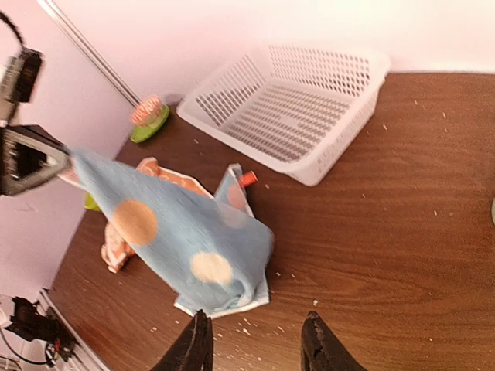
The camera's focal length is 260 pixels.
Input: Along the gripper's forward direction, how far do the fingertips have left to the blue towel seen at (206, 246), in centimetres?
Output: 14.8
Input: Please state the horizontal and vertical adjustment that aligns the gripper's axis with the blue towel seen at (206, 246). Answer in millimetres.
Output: left by 47, down by 75
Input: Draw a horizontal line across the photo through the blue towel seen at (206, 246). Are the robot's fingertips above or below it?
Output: below
